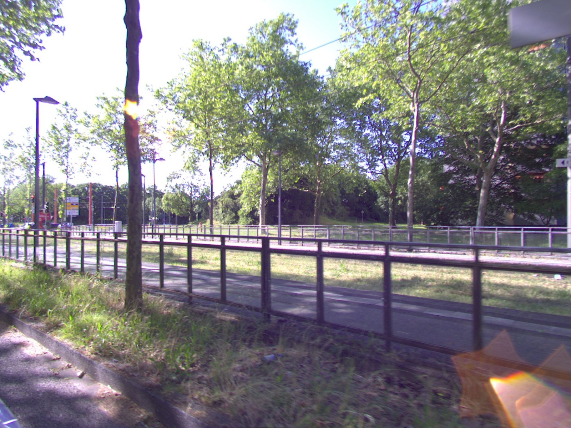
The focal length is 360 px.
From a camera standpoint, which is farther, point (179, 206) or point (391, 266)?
point (179, 206)

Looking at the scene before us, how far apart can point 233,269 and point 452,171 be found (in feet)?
106

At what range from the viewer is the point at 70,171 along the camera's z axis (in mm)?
37799

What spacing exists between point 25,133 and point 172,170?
25874 millimetres

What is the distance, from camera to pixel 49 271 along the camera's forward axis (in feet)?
26.3

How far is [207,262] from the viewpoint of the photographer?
1218 cm

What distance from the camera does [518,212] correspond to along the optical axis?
35813 millimetres

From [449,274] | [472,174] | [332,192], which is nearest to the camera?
[449,274]

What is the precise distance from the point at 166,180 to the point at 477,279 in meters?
62.9

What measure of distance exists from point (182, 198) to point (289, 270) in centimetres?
5923

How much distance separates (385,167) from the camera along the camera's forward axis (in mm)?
38566

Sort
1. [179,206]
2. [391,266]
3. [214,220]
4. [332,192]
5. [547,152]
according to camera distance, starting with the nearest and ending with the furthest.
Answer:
1. [391,266]
2. [547,152]
3. [332,192]
4. [214,220]
5. [179,206]

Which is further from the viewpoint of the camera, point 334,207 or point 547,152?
point 334,207

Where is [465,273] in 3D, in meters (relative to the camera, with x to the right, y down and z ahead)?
(4.85, 1.55, 9.96)

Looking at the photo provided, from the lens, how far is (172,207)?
6116 centimetres

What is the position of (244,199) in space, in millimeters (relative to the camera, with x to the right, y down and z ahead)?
(-5370, -1836, 45764)

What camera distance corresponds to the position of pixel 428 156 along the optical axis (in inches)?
1303

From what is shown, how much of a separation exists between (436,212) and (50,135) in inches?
1567

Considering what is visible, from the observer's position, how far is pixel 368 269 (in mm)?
10331

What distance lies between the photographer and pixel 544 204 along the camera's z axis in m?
29.5

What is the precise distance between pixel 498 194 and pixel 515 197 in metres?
1.31

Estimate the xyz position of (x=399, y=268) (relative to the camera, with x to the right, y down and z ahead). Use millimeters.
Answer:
(3425, 1583, 10953)

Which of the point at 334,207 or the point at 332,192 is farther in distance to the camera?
the point at 334,207
